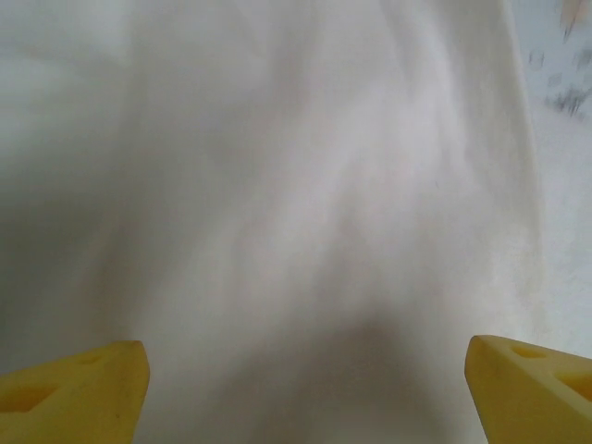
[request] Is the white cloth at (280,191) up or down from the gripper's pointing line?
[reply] Up.
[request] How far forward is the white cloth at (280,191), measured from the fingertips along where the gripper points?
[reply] About 6.1 centimetres.
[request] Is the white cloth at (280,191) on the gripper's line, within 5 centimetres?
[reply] yes
